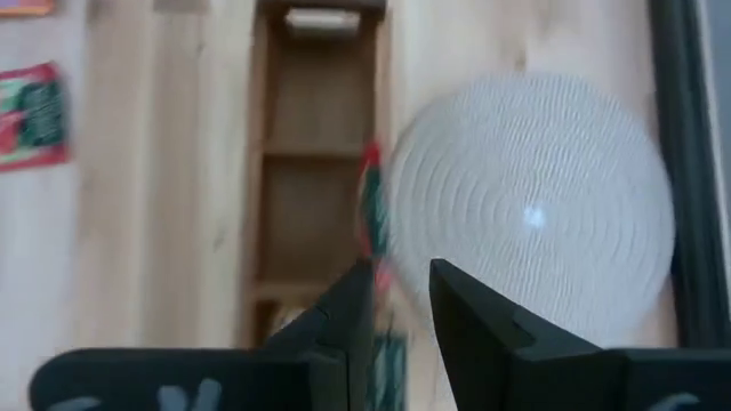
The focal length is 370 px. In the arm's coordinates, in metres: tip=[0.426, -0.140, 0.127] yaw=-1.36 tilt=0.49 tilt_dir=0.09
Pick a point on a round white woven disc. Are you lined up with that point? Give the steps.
Round white woven disc: at (529, 187)
Spot straight below the gripper: (369, 263)
Error right in the image ≈ 0.106 m
Error up in the image ≈ 0.050 m
Image right, in the arm's axes = (cos(yaw), sin(yaw)) = (cos(-1.36), sin(-1.36)) = (0.209, -0.978)
Image up, in the arm's axes = (-sin(yaw), cos(yaw)) = (0.978, 0.209)
Move = error right × image right + error up × image up = 0.106 × (0.209, -0.978) + 0.050 × (0.978, 0.209) = (0.071, -0.093) m
New position = tip + move = (0.426, -0.140) + (0.071, -0.093) = (0.497, -0.233) m
Distance to move = √(0.071² + (-0.093)²) = 0.117 m
Lined up (within 0.02 m)? 0.117 ≥ 0.02, so no
